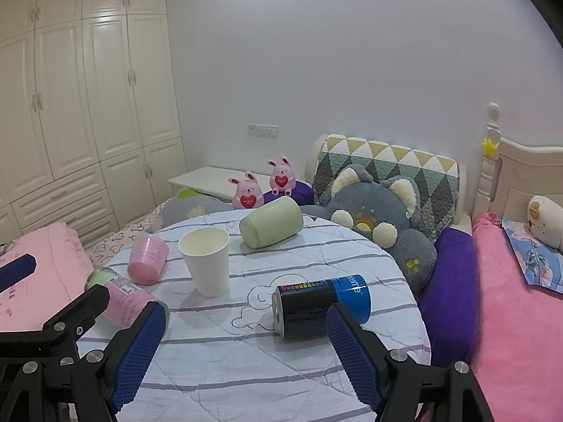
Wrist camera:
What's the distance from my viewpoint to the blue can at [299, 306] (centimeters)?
about 26.1 cm
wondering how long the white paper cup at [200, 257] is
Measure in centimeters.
about 10.0 cm
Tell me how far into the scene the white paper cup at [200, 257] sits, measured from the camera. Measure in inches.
about 12.5 in
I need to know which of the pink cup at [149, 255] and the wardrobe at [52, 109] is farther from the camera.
the wardrobe
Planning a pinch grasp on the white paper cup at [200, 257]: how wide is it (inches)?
about 2.3 in
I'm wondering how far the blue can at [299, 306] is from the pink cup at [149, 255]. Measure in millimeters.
about 258 mm
